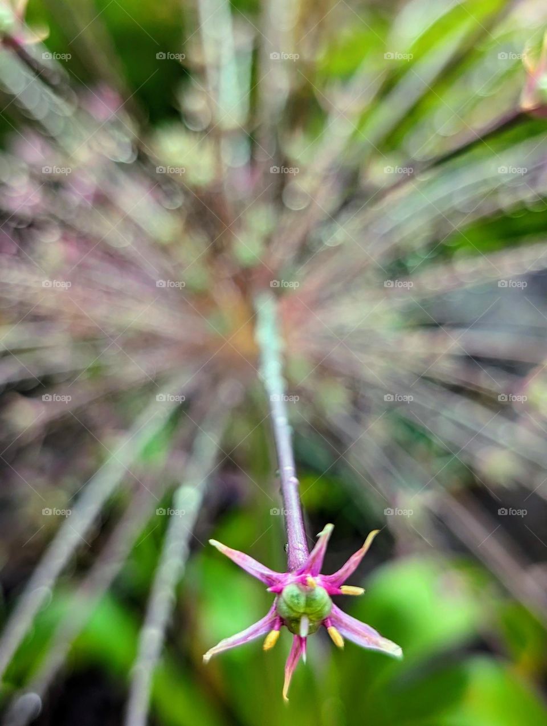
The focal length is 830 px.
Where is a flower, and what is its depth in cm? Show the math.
Location: (305, 606)
Edges: (207, 651), (400, 649)
Size in the image = sqrt((400 - 207)**2 + (651 - 649)**2) = 193 px
True size ~ 1.7 cm
Depth = focal length * true size / size in the image = 830 * 1.7 / 193 = 7.3 cm
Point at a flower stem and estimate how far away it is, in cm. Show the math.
Location: (280, 427)
Edges: (262, 294), (297, 566)
Size in the image = sqrt((297 - 262)**2 + (566 - 294)**2) = 274 px
True size ~ 3.6 cm
Depth = focal length * true size / size in the image = 830 * 3.6 / 274 = 10.9 cm
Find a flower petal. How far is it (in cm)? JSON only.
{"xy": [362, 633], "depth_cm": 7.6}
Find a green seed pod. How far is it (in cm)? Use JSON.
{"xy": [303, 606], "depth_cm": 7.1}
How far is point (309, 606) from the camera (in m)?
0.071
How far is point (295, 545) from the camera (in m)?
0.077
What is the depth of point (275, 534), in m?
0.147
